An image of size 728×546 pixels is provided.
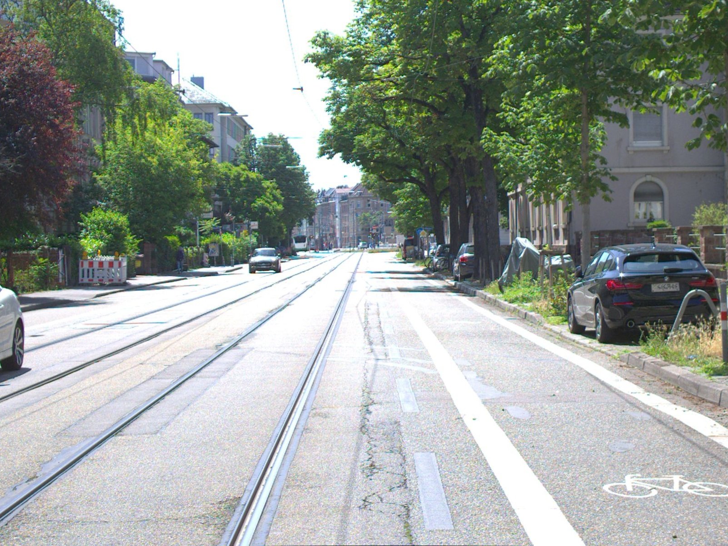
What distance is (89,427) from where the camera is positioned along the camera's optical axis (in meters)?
12.6

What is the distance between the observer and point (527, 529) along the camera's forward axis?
25.7ft

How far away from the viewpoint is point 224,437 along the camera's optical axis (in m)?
11.8

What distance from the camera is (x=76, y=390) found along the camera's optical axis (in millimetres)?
15521

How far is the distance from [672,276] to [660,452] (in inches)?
476

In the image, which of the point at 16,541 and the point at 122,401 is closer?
the point at 16,541

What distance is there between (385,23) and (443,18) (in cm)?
731

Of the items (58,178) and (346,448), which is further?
(58,178)

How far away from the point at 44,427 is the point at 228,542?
5101 mm

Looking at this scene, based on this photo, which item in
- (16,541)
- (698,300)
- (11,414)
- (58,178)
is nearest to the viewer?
(16,541)

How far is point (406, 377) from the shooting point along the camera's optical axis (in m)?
16.5

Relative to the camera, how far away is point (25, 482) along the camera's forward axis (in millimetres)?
9687

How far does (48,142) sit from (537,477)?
1527 inches

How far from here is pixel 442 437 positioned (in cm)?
1146

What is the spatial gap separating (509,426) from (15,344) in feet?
28.7

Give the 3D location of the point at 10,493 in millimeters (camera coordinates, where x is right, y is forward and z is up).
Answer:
(-2110, 9331, -1309)

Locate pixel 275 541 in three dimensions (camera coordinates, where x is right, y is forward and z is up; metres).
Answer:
(-0.43, 7.64, -1.30)

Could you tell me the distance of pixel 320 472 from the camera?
387 inches

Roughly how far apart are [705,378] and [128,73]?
51332mm

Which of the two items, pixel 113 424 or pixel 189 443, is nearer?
pixel 189 443

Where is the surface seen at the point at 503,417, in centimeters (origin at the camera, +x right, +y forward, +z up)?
(114, 1280, -118)

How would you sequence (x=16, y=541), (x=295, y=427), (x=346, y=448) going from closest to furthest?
(x=16, y=541), (x=346, y=448), (x=295, y=427)

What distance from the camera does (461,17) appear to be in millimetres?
50412
